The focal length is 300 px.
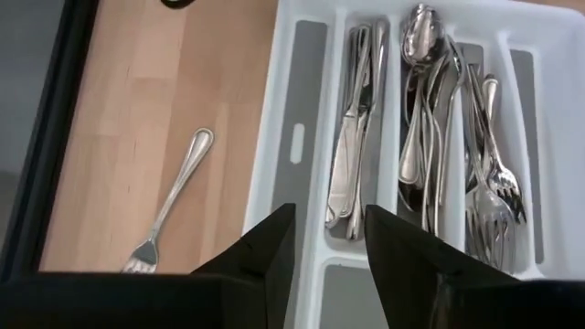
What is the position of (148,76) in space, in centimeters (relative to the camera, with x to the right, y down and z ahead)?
(-15.8, -9.9, 31.7)

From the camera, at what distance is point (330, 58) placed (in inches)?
12.62

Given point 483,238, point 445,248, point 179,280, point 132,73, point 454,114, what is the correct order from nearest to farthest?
point 179,280
point 445,248
point 483,238
point 454,114
point 132,73

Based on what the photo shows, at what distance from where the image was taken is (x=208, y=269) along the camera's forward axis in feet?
0.205

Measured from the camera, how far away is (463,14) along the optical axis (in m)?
0.307

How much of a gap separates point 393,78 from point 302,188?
0.141m

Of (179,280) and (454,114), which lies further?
(454,114)

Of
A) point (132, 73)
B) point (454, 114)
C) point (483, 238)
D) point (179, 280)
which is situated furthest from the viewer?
point (132, 73)

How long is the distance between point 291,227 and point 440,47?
28.4 cm

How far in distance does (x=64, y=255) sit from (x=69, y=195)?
0.187 feet

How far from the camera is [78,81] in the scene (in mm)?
309

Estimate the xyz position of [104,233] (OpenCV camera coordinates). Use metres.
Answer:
(-0.182, 0.063, 0.280)

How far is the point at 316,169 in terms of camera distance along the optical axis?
0.296 meters

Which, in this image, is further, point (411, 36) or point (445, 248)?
point (411, 36)

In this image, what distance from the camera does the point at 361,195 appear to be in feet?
0.933

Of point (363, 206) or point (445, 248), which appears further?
point (363, 206)

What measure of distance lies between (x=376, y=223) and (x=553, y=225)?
30.3 centimetres

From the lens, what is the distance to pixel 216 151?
302 mm

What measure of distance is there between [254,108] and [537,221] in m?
0.307

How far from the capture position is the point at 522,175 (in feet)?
0.862

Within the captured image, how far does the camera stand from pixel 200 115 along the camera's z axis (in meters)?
0.309

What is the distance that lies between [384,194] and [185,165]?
0.638ft

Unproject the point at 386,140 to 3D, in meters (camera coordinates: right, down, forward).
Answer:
(0.086, -0.026, 0.280)
